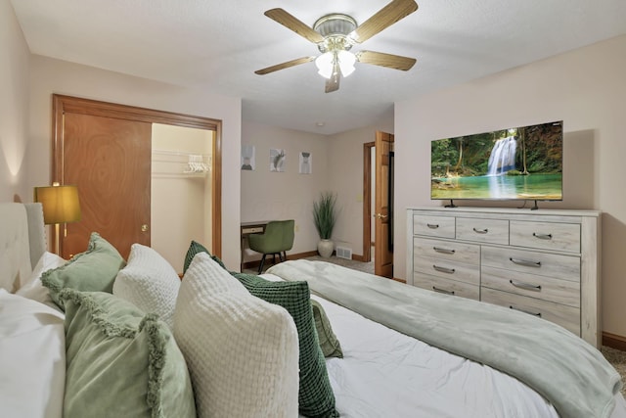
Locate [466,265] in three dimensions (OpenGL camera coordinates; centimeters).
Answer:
(141, -52, -279)

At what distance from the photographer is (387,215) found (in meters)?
4.08

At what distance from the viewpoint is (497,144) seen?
2812 millimetres

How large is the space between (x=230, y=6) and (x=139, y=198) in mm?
2221

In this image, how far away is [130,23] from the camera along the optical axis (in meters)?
2.17

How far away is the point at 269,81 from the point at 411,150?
1873 mm

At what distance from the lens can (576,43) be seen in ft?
8.02

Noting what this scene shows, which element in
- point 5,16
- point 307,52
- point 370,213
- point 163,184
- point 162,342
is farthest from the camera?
point 370,213

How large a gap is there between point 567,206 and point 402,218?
5.38ft

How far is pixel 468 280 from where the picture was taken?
277 centimetres

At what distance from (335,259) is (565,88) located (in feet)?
13.0

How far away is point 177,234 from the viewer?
4.32 m

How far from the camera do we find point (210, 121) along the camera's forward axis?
3621 mm

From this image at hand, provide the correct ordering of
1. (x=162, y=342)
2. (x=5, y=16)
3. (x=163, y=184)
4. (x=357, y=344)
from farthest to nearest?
(x=163, y=184)
(x=5, y=16)
(x=357, y=344)
(x=162, y=342)

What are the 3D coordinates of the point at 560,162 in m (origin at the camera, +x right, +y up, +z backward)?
(2.02, 0.37, -2.46)

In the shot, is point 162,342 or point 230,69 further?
point 230,69

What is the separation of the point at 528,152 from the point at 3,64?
3788 mm

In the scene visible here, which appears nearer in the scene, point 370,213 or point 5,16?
point 5,16

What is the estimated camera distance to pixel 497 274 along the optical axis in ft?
8.49

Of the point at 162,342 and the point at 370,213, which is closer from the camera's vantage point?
the point at 162,342

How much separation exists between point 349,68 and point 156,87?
221 centimetres

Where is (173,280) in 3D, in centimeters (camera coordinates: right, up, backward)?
(-56, -29, -121)

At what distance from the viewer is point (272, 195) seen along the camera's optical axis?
211 inches
